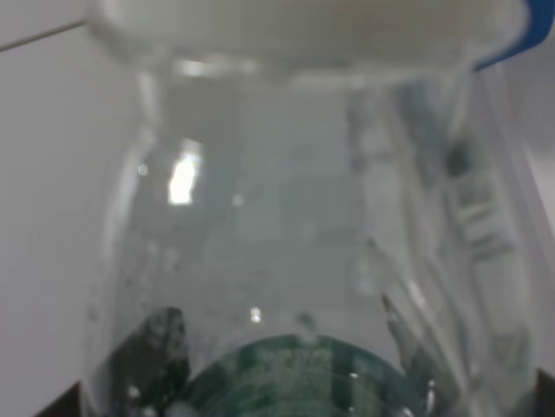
Question: What's the distance from my viewpoint to pixel (94, 206) in m? Format: JSON
Answer: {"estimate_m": 0.302}

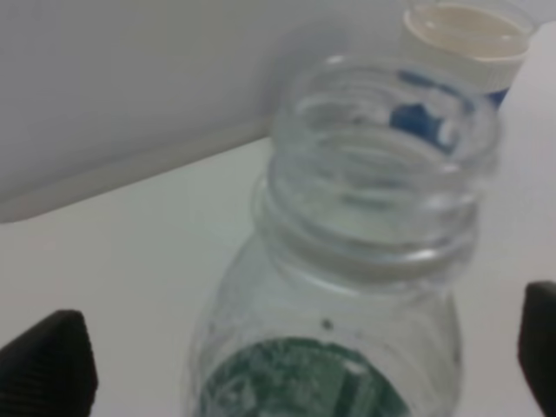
Question: What's the distance from my viewpoint to pixel (493, 224) in m? Format: JSON
Answer: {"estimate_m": 0.295}

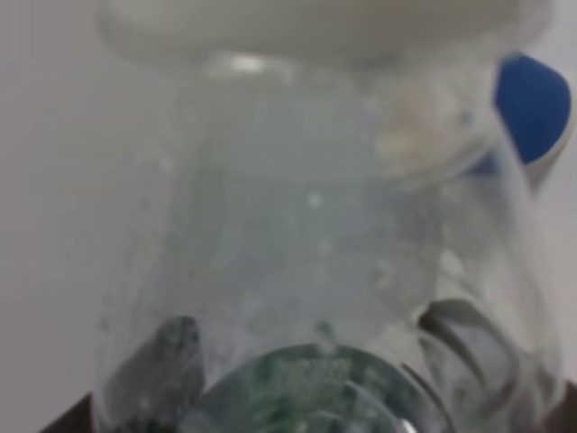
Question: What's the distance from my viewpoint to the bottle at pixel (315, 226) in m? Format: JSON
Answer: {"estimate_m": 0.293}

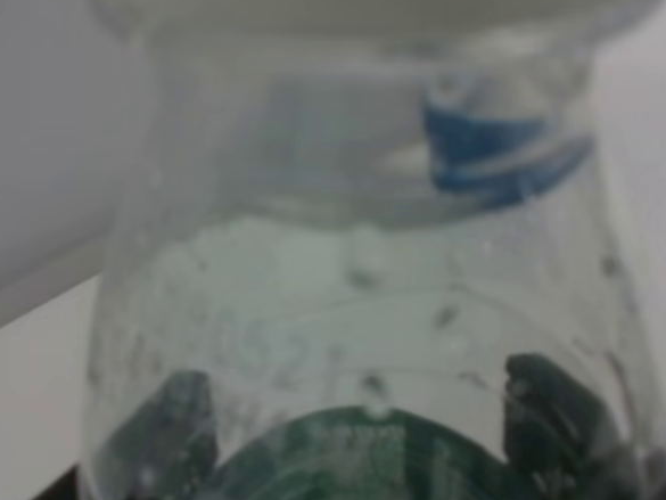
Question: What's the distance from my viewpoint to pixel (29, 273) in m? Format: JSON
Answer: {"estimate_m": 0.282}

